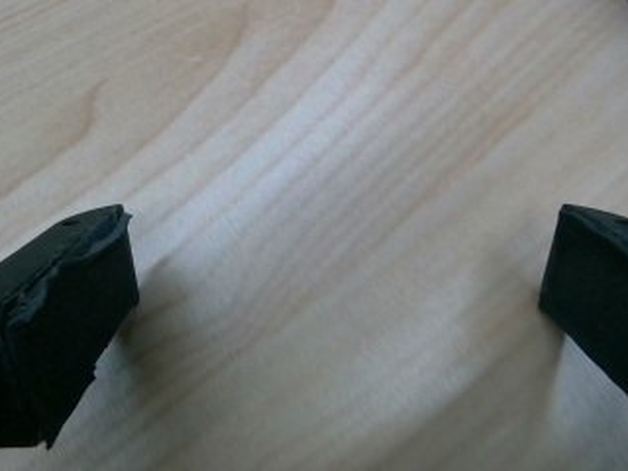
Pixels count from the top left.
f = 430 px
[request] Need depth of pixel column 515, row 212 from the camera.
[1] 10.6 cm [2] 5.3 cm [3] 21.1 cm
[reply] [1] 10.6 cm
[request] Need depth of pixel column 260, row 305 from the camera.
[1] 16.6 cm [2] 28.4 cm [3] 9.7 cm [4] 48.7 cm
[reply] [3] 9.7 cm
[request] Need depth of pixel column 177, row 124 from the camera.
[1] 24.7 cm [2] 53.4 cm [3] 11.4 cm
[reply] [3] 11.4 cm
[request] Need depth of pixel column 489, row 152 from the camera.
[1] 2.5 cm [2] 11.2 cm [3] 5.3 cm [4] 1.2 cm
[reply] [2] 11.2 cm
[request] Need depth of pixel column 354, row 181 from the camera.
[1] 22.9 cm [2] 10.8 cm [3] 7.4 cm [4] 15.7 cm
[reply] [2] 10.8 cm
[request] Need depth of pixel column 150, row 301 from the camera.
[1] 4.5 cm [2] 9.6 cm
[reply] [2] 9.6 cm
